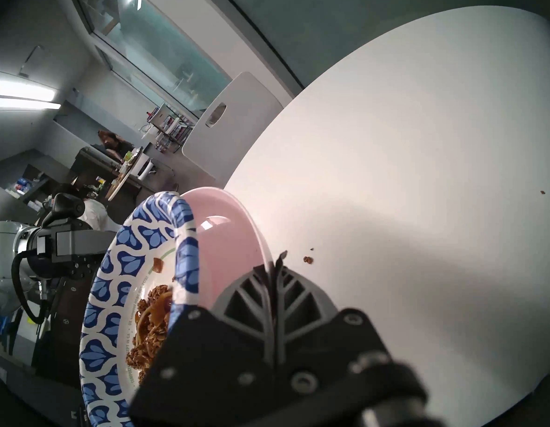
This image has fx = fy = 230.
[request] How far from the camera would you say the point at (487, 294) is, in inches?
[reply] Approximately 5.9 inches.
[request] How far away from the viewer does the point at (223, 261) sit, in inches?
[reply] Approximately 6.3 inches.
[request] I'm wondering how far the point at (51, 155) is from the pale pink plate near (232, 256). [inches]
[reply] Approximately 259.6 inches.
